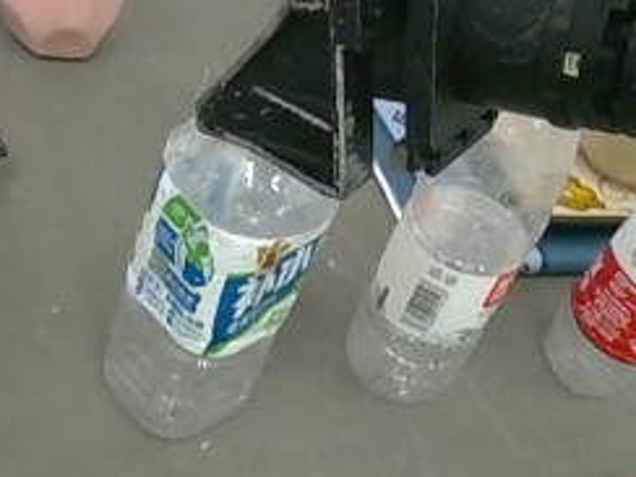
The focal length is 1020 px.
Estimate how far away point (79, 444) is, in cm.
47.8
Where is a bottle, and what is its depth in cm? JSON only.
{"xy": [233, 230], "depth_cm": 38.7}
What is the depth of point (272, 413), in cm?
52.6
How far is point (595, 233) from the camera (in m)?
0.694
